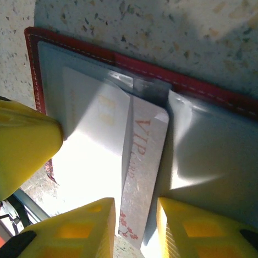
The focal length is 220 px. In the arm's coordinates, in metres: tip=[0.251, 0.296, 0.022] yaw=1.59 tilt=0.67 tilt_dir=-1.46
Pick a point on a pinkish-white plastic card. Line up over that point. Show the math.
Pinkish-white plastic card: pixel (143, 143)
Where the gripper would land: (142, 201)
Offset right in the image ≈ 0.000 m
Offset up in the image ≈ 0.031 m
Image right, in the arm's axes = (cos(yaw), sin(yaw)) = (cos(1.59), sin(1.59)) = (-0.019, 1.000)
Image up, in the arm's axes = (-sin(yaw), cos(yaw)) = (-1.000, -0.019)
Move = offset right × image right + offset up × image up = 0.000 × (-0.019, 1.000) + 0.031 × (-1.000, -0.019) = (-0.031, -0.001) m
Goal = tip + move = (0.251, 0.296) + (-0.031, -0.001) = (0.220, 0.295) m
Length of the move = √((-0.031)² + (-0.001)²) = 0.031 m
Lined up before the move (within 0.02 m)? 0.031 ≥ 0.02, so no
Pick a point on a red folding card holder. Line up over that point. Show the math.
Red folding card holder: pixel (203, 90)
Where the gripper would land: (142, 201)
Offset right in the image ≈ 0.018 m
Offset up in the image ≈ 0.055 m
Image right, in the arm's axes = (cos(yaw), sin(yaw)) = (cos(1.59), sin(1.59)) = (-0.019, 1.000)
Image up, in the arm's axes = (-sin(yaw), cos(yaw)) = (-1.000, -0.019)
Move = offset right × image right + offset up × image up = 0.018 × (-0.019, 1.000) + 0.055 × (-1.000, -0.019) = (-0.055, 0.017) m
Goal = tip + move = (0.251, 0.296) + (-0.055, 0.017) = (0.196, 0.313) m
Length of the move = √((-0.055)² + 0.017²) = 0.058 m
Lined up before the move (within 0.02 m)? 0.058 ≥ 0.02, so no
